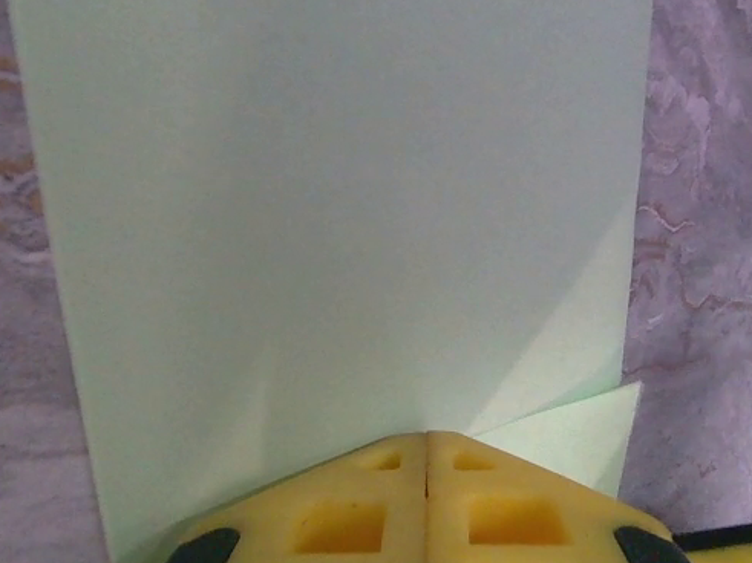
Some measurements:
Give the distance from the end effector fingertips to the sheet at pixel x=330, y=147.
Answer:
5 centimetres
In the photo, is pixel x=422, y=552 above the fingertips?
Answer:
no
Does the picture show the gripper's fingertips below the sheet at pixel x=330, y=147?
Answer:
yes
